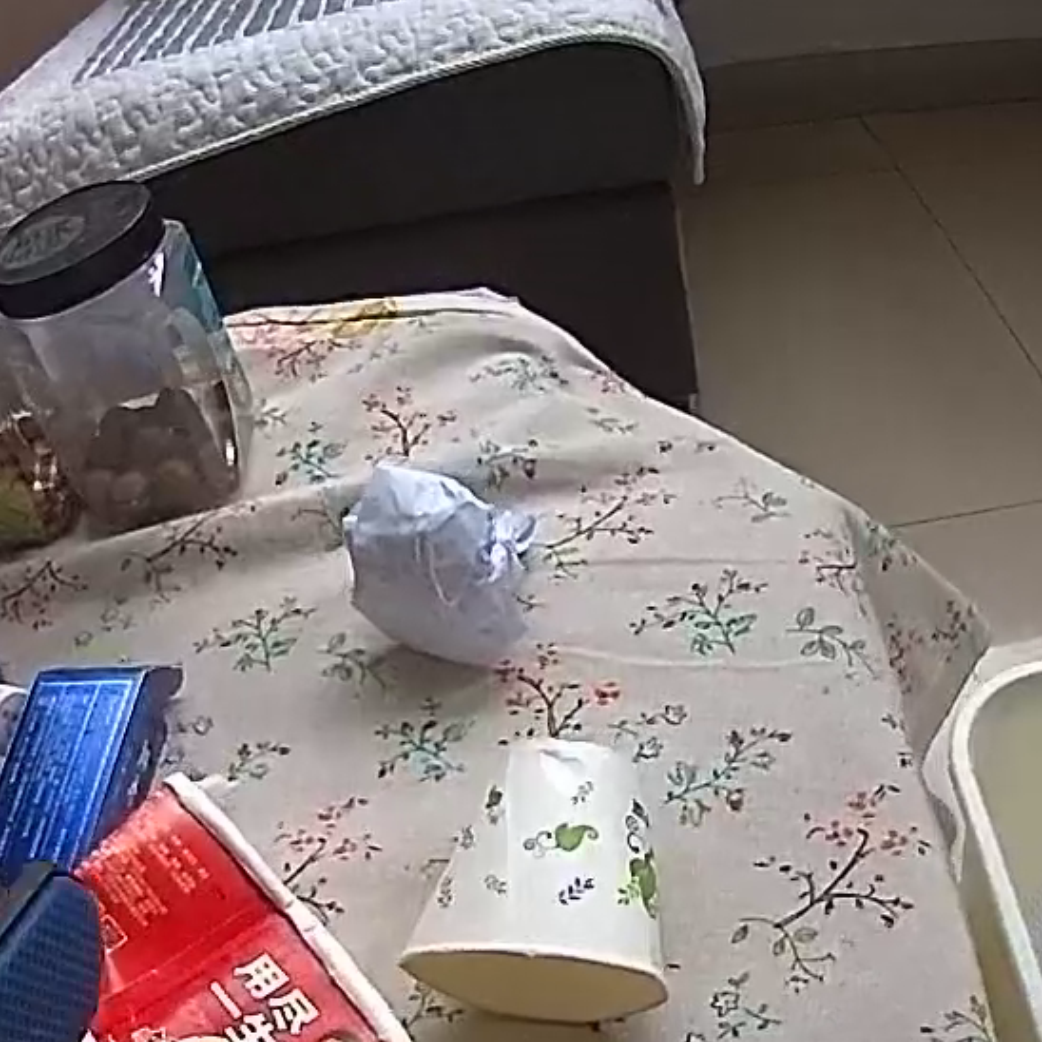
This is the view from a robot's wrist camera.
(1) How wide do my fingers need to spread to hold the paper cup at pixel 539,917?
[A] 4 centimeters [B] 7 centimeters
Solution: B
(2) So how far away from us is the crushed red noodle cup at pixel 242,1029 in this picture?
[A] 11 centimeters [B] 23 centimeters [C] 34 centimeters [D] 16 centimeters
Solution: C
